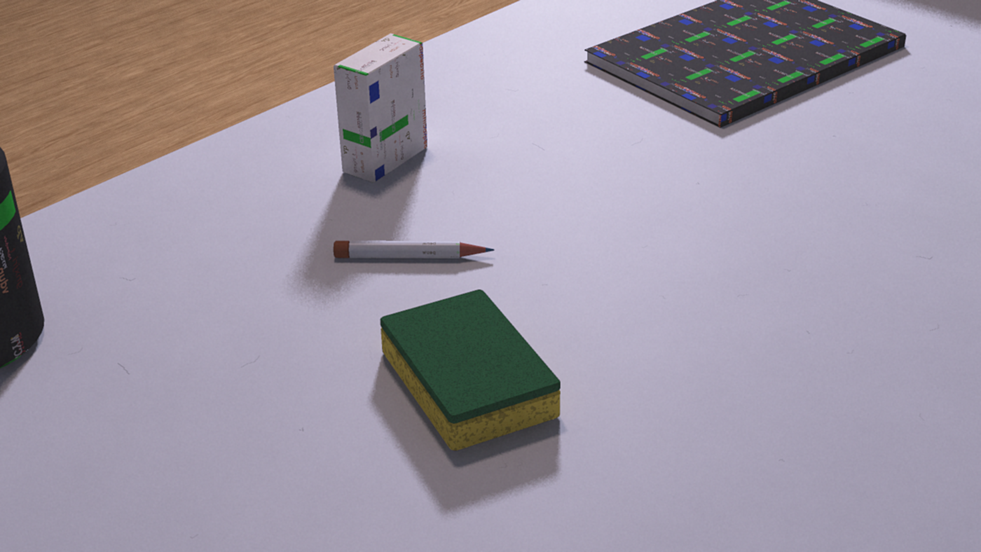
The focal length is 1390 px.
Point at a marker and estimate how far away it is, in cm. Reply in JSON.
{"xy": [406, 249], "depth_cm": 93.0}
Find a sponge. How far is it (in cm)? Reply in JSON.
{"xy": [469, 369], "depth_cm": 79.2}
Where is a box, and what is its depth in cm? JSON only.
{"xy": [381, 106], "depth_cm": 99.9}
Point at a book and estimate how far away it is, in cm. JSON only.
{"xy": [743, 54], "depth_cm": 116.8}
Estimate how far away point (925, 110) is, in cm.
110.4
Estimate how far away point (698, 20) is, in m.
1.227
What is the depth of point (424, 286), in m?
0.909
